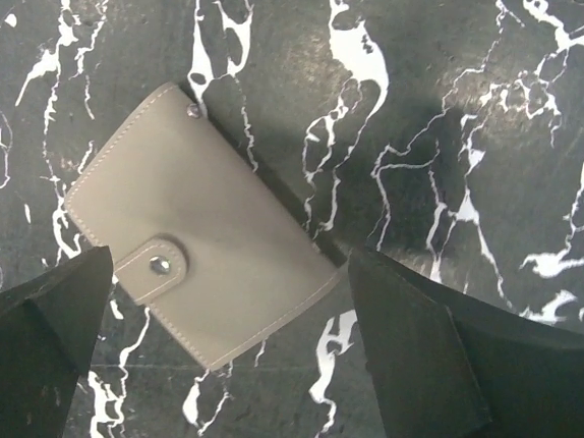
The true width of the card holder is 10.4 cm.
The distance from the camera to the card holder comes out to 18.2 cm.
